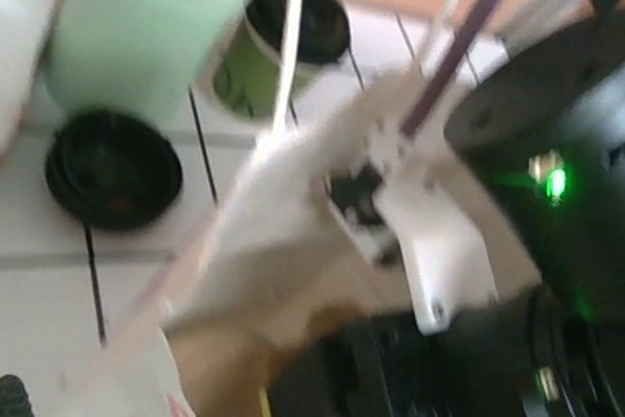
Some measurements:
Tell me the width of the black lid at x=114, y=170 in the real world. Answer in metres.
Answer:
0.084 metres
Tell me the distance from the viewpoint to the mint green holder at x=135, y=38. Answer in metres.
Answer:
0.400 metres
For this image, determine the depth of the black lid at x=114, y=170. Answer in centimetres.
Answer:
44.1 centimetres
